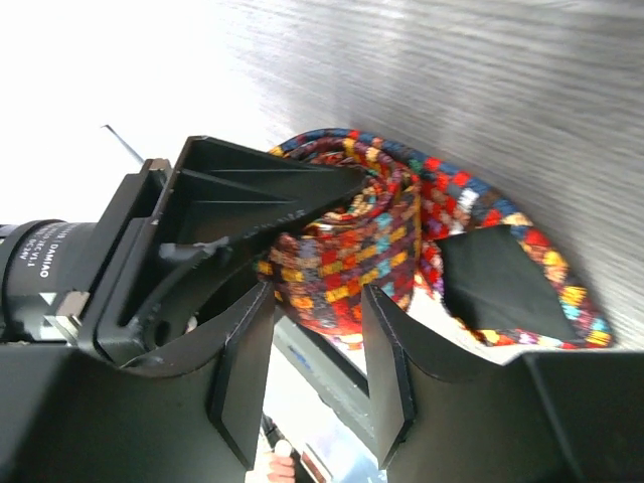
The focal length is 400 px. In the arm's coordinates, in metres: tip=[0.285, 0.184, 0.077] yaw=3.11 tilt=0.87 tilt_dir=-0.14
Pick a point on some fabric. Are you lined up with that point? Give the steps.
Fabric: at (419, 200)
Spot straight below the gripper: (415, 223)
Error right in the picture ≈ 0.001 m
Error up in the picture ≈ 0.016 m
Picture right, in the arm's axes = (cos(yaw), sin(yaw)) = (cos(3.11), sin(3.11)) = (-1.000, 0.032)
Picture up, in the arm's axes = (-sin(yaw), cos(yaw)) = (-0.032, -1.000)
Move = error right · picture right + error up · picture up = 0.001 · (-1.000, 0.032) + 0.016 · (-0.032, -1.000) = (-0.002, -0.016) m
Target = tip + move = (0.285, 0.184) + (-0.002, -0.016) = (0.283, 0.168) m
Length of the move = √((-0.002)² + (-0.016)²) = 0.016 m
Lined up (within 0.02 m)? 0.016 < 0.02, so yes
